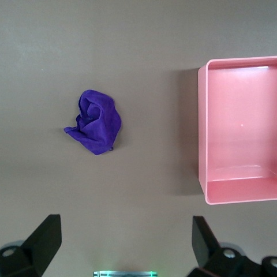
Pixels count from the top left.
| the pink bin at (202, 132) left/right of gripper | right |
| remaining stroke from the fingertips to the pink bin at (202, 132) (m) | 0.36 |
